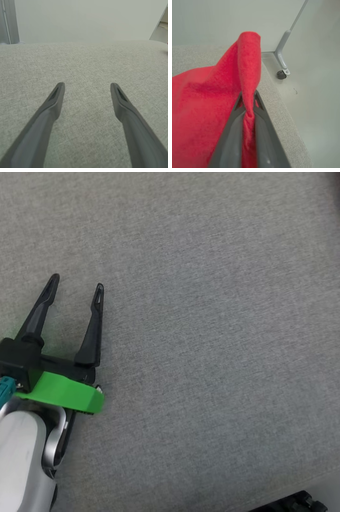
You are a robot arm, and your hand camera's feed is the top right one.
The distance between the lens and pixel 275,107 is 25.6 centimeters.
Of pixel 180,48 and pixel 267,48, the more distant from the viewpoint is pixel 267,48.
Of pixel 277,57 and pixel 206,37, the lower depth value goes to pixel 206,37.
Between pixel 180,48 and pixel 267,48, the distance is 60.9 centimeters.
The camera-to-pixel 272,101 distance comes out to 26.2 centimeters.
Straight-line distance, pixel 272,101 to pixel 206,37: 49.4 centimeters.
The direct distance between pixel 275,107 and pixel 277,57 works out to 63.4 centimeters.
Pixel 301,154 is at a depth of 22.0 centimeters.
